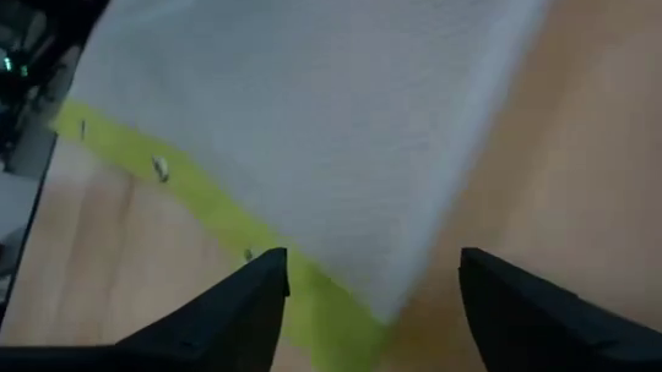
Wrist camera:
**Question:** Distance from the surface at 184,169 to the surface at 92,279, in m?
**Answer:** approximately 0.11 metres

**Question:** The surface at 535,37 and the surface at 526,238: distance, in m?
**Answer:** approximately 0.06 metres

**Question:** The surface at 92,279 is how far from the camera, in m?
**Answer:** approximately 0.26 metres

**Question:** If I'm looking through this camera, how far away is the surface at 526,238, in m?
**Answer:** approximately 0.10 metres

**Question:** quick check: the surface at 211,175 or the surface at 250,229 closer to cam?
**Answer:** the surface at 250,229

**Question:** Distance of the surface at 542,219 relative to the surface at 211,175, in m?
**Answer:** approximately 0.15 metres

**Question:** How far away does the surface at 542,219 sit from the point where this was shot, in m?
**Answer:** approximately 0.10 metres

